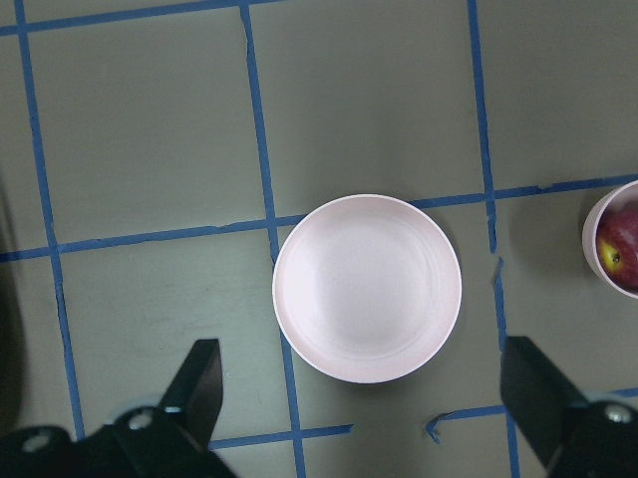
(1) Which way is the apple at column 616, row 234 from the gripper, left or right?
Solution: right
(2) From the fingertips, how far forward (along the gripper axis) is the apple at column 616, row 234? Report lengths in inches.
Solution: about 12.1 inches
